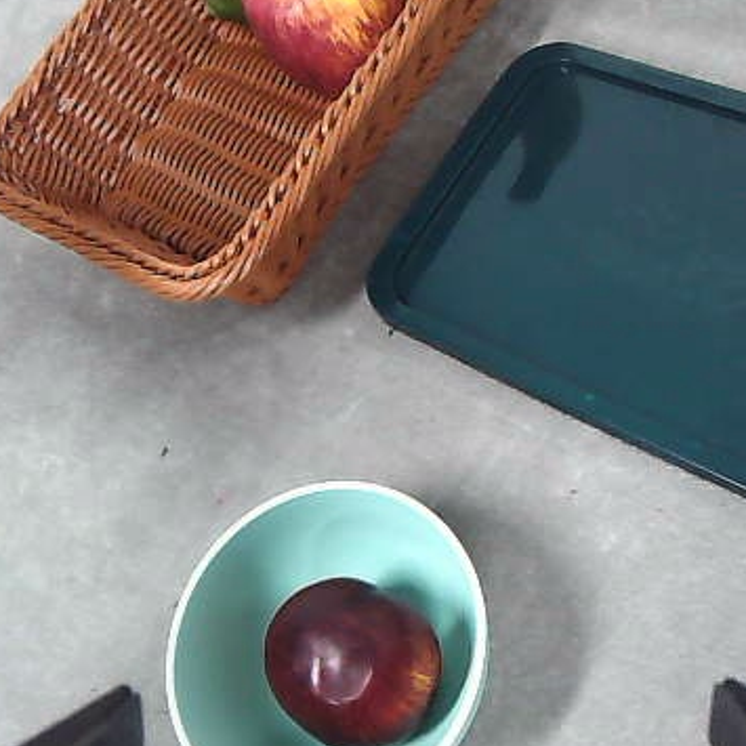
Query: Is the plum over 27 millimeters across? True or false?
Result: true
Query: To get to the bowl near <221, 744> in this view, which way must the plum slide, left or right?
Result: left
